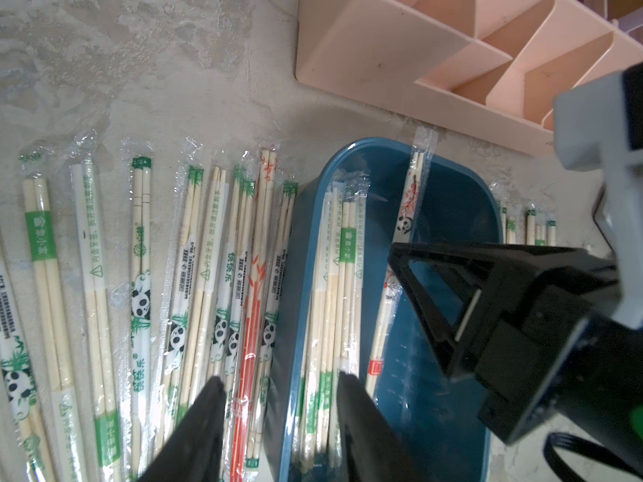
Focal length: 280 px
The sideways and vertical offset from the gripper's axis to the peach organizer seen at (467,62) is 14.7 centimetres to the right and 10.4 centimetres up.
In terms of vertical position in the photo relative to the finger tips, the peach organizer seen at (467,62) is further up.
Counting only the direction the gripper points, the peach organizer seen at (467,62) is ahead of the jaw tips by 19.4 centimetres.
